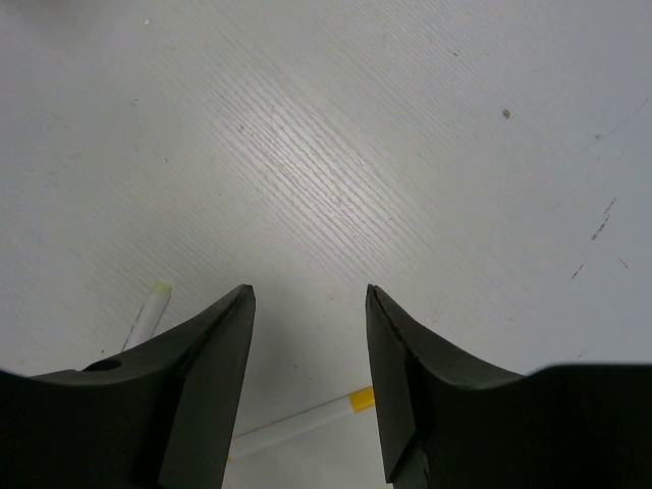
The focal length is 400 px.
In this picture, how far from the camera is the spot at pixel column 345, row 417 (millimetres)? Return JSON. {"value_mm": 275}
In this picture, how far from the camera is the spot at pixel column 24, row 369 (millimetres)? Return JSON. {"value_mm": 254}
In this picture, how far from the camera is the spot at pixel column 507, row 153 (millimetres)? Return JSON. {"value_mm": 286}
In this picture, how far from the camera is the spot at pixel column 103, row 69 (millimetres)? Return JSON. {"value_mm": 255}
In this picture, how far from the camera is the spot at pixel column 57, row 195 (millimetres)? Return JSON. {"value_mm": 254}
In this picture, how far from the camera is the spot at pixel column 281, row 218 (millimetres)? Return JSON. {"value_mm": 269}
